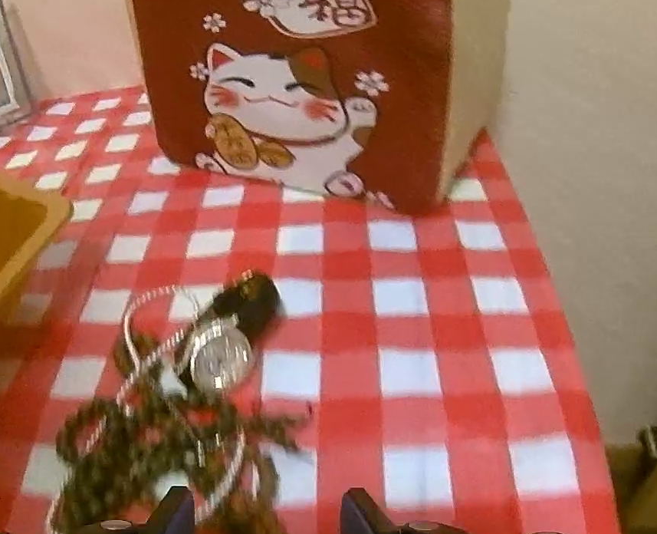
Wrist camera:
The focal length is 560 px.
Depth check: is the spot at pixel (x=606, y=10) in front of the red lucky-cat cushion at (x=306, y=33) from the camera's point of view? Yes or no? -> No
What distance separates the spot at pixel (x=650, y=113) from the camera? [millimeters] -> 601 millimeters
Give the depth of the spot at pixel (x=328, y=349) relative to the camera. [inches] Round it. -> 11 inches
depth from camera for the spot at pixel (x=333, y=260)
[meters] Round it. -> 0.34 meters
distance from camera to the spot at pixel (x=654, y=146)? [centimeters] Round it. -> 63 centimeters
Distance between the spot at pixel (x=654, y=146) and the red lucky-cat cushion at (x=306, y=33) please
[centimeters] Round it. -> 51 centimeters
